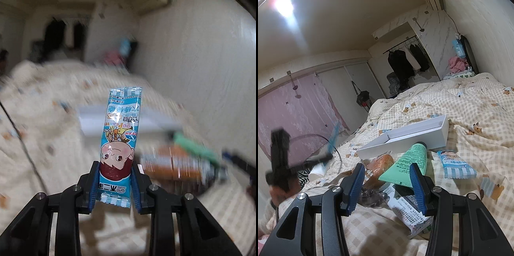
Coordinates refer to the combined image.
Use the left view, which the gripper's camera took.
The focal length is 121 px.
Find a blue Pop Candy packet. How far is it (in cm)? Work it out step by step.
Position in the image: (121, 130)
Endpoints: (100, 143), (135, 147)
Apparent size = √((135 - 100)² + (147 - 143)²) = 35 px
Actual size ≈ 3.4 cm
Depth = focal length × actual size / apparent size = 121 × 3.4 / 35 = 11.8 cm
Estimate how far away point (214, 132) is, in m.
0.536
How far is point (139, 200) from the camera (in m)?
0.070
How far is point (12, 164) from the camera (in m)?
0.195
